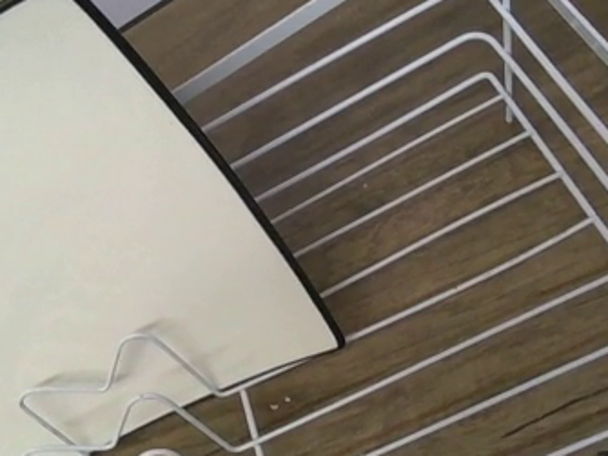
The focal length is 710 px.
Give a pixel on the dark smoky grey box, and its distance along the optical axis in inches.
I can't see the dark smoky grey box here.
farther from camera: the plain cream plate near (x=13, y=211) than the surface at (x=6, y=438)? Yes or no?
No.
